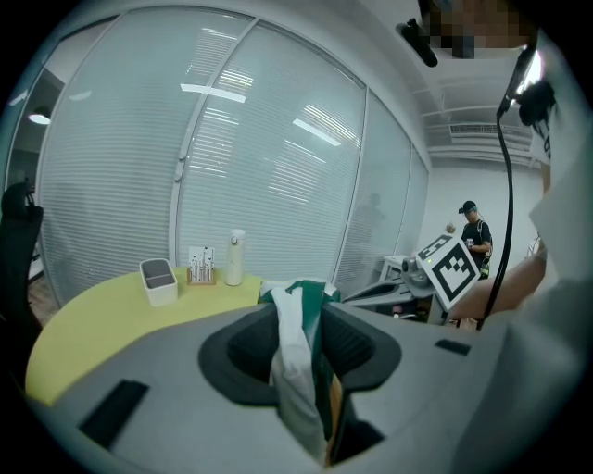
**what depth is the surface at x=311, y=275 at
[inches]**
37.9 inches

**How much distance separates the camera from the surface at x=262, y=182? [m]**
0.651 meters

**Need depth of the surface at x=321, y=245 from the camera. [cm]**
94.2 centimeters

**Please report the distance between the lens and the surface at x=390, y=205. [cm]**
129.2 centimeters

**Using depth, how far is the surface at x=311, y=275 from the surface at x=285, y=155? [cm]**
77.7 centimeters

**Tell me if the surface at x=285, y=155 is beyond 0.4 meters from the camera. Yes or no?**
yes

